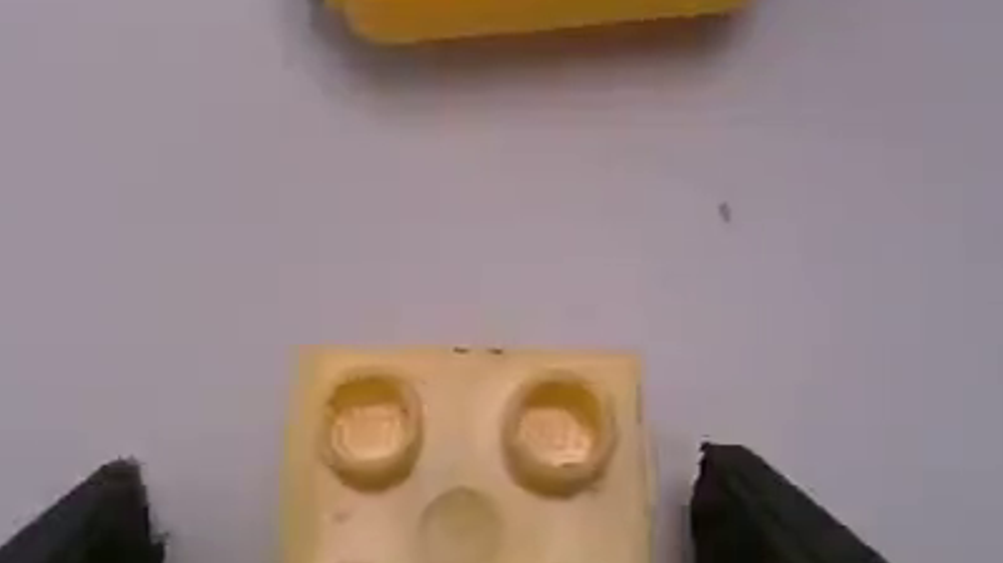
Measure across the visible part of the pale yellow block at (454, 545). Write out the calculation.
Physical size ~ 3.1 cm
Edge pixels: (282, 545), (652, 545)
Apparent size = 652 - 282 = 370 px
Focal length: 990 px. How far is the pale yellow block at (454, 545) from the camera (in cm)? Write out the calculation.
Distance from the camera = focal length * physical size / apparent size = 990 * 3.1 / 370 = 8.3 cm
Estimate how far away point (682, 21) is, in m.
0.131
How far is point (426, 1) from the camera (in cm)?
11.5
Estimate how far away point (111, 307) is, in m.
0.114
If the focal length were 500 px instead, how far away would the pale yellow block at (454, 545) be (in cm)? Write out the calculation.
Distance from the camera = focal length * physical size / apparent size = 500 * 3.1 / 370 = 4.2 cm
